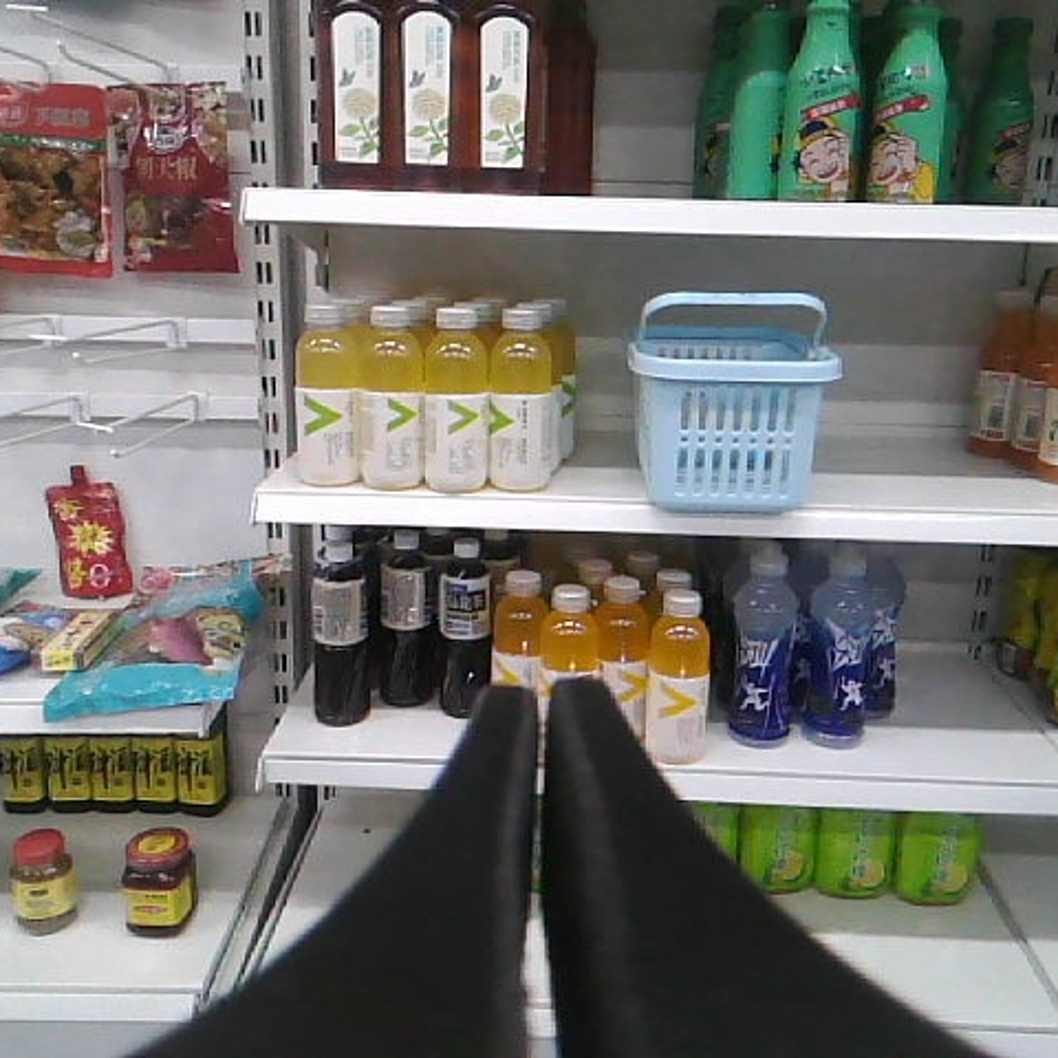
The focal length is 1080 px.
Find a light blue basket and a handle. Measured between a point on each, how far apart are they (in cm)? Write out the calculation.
Light blue basket: pixel (728, 395), depth ≈ 101.5 cm
Handle: pixel (717, 298), depth ≈ 100.5 cm
Difference in the image plane ≈ 9.0 cm
Depth difference = 101.5 − 100.5 = 1.0 cm
Distance = √(difference in the image plane² + depth difference²) = √(9.0² + 1.0²) = 9.1 cm
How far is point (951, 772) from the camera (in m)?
1.18
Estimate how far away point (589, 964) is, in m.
0.07
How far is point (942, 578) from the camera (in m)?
1.47
